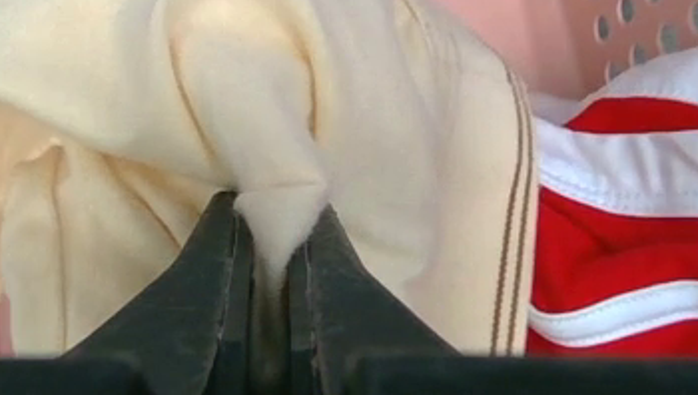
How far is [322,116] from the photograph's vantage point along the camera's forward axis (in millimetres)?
143

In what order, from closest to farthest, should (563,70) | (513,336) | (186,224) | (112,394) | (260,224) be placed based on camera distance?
(112,394) < (260,224) < (186,224) < (513,336) < (563,70)

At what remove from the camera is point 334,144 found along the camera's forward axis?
14.3 cm

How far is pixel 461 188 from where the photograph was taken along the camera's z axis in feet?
0.562

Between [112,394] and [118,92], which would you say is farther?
[118,92]

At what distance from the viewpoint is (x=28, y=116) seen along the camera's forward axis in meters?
0.153

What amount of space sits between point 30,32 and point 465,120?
0.085 meters

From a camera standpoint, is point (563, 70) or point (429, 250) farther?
point (563, 70)

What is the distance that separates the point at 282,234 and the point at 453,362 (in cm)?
8.5

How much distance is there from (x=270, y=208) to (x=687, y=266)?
0.097m

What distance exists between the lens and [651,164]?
0.614ft

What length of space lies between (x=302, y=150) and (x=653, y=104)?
3.91 inches

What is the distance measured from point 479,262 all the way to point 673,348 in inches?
1.82

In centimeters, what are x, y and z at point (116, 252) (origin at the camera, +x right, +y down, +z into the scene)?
(-3.9, 0.9, 14.4)

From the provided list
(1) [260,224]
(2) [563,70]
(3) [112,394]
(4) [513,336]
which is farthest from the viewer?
(2) [563,70]

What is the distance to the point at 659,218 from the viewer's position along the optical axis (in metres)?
0.184

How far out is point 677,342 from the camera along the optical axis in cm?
18.4

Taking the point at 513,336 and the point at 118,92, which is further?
the point at 513,336

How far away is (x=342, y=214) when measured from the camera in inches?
5.70

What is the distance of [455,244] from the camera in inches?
6.67

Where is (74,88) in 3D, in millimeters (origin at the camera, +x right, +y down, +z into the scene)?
(-47, -18, 142)

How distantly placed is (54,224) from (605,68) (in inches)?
7.02

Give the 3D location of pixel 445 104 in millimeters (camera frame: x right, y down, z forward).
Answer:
(19, -19, 171)
